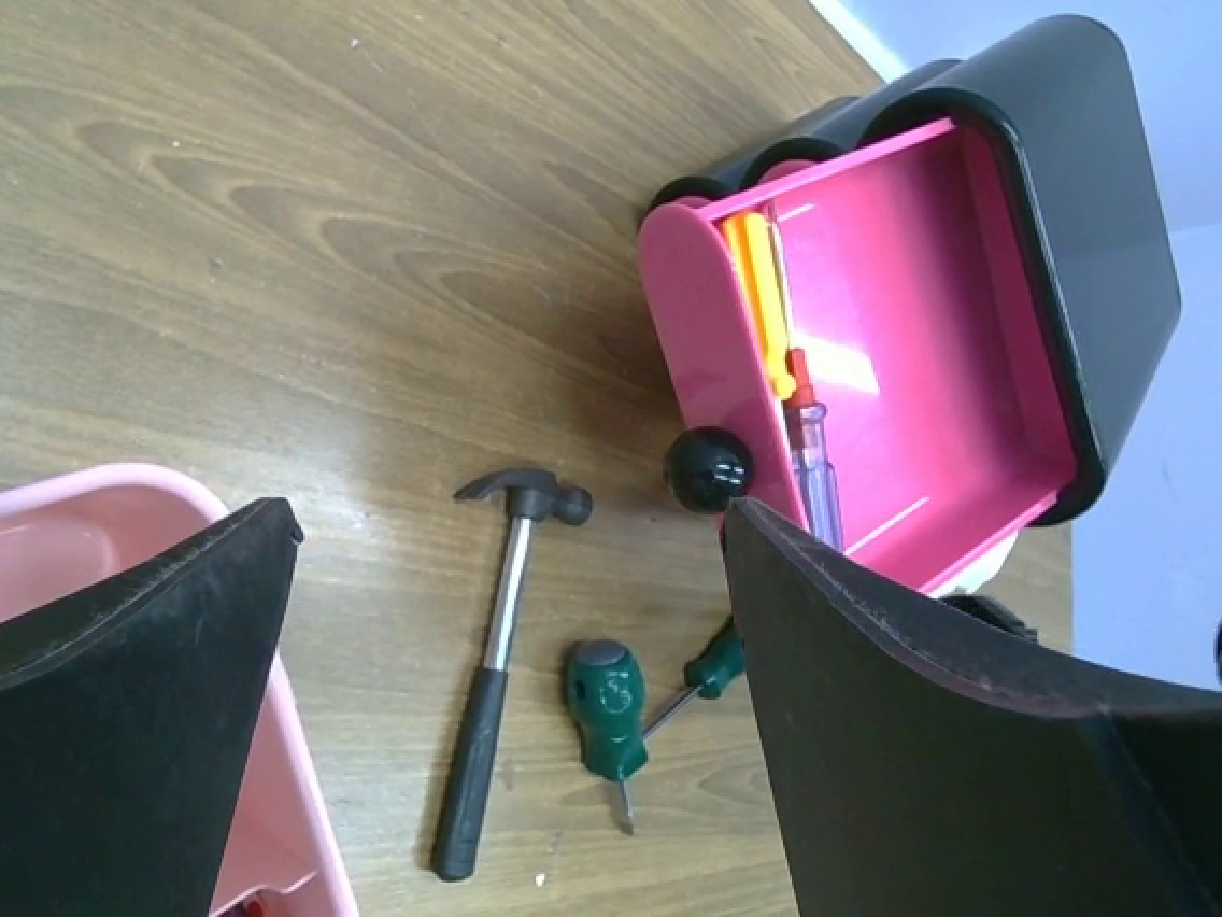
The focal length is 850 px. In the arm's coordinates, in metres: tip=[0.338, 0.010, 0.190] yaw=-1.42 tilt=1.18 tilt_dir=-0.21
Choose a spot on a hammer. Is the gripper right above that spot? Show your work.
Hammer: pixel (536, 496)
Going straight down, the gripper lands at: (178, 534)
Error right in the picture ≈ 0.143 m
Error up in the picture ≈ 0.019 m
Picture right, in the arm's axes = (cos(yaw), sin(yaw)) = (cos(-1.42), sin(-1.42)) = (0.150, -0.989)
Picture up, in the arm's axes = (-sin(yaw), cos(yaw)) = (0.989, 0.150)
Move = error right · picture right + error up · picture up = 0.143 · (0.150, -0.989) + 0.019 · (0.989, 0.150) = (0.040, -0.139) m
Target = tip + move = (0.338, 0.010) + (0.040, -0.139) = (0.378, -0.129) m
Distance to move = √(0.040² + (-0.139)²) = 0.145 m
Lined up (within 0.02 m)? 0.145 ≥ 0.02, so no
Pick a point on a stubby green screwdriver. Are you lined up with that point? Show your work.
Stubby green screwdriver: pixel (603, 668)
Going straight down, the gripper lands at: (178, 534)
Error right in the picture ≈ 0.176 m
Error up in the picture ≈ -0.055 m
Picture right, in the arm's axes = (cos(yaw), sin(yaw)) = (cos(-1.42), sin(-1.42)) = (0.150, -0.989)
Picture up, in the arm's axes = (-sin(yaw), cos(yaw)) = (0.989, 0.150)
Move = error right · picture right + error up · picture up = 0.176 · (0.150, -0.989) + (-0.055) · (0.989, 0.150) = (-0.028, -0.182) m
Target = tip + move = (0.338, 0.010) + (-0.028, -0.182) = (0.310, -0.172) m
Distance to move = √((-0.028)² + (-0.182)²) = 0.184 m
Lined up (within 0.02 m)? 0.184 ≥ 0.02, so no
